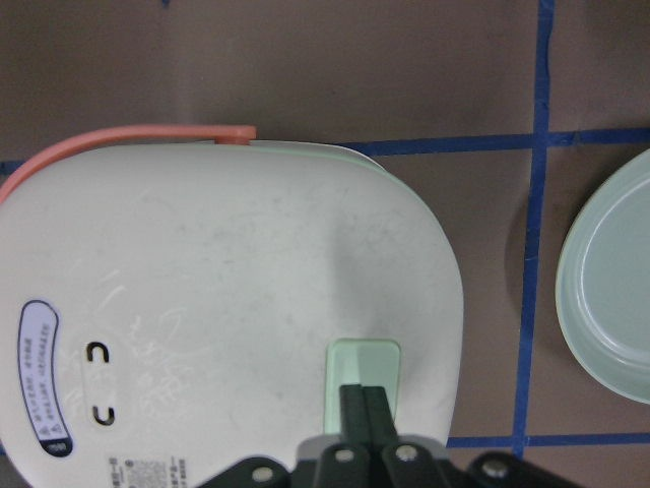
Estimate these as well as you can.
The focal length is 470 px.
(1) depth check: the surface at x=535, y=177 vs the surface at x=48, y=405, which is farther
Reply in plain English.
Solution: The surface at x=535, y=177 is the more distant one.
(2) the surface at x=308, y=98 further than 0.2 m from cam
Reply YES or NO.
Solution: YES
(3) The surface at x=238, y=241 is how far from the camera? Reply in plain English.
Solution: The depth is 0.156 m.
(4) What's the range from the camera to the surface at x=328, y=80? Reply in plain English.
Solution: The surface at x=328, y=80 sits about 0.315 m away.
(5) depth from camera for the surface at x=449, y=340
Reply in plain English.
Solution: I'd say 0.169 m.
